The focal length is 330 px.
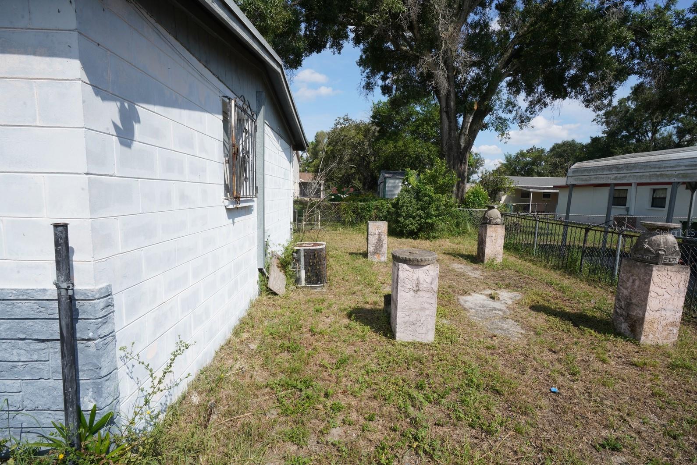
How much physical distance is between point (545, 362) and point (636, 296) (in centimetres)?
169

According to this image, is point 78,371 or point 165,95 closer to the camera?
point 78,371

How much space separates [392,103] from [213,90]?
49.7 feet

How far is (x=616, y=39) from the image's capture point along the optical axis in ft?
39.6

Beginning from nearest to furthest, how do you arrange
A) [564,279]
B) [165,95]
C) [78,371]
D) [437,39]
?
[78,371] < [165,95] < [564,279] < [437,39]

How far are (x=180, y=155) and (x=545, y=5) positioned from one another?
15.5m

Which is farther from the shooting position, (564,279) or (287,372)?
(564,279)

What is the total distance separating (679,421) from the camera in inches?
110

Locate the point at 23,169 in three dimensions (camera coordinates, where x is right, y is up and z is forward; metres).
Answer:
(-1.60, 0.31, 1.63)

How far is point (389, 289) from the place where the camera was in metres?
6.18

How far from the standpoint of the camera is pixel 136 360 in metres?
2.05

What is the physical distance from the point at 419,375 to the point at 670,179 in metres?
10.3

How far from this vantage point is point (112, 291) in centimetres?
181

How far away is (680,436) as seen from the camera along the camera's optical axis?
8.56 ft

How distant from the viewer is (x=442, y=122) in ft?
51.1

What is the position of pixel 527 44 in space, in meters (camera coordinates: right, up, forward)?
(7.76, 8.17, 14.33)

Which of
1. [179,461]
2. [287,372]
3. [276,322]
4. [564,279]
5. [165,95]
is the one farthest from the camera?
[564,279]

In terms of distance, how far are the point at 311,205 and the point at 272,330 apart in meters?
11.6

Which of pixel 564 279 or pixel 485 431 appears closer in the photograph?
pixel 485 431

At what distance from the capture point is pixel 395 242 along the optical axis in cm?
1174

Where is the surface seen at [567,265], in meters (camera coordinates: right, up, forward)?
(5.29, -0.79, 7.97)

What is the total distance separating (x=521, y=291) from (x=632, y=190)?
58.9 ft

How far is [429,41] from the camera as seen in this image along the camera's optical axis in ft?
42.8
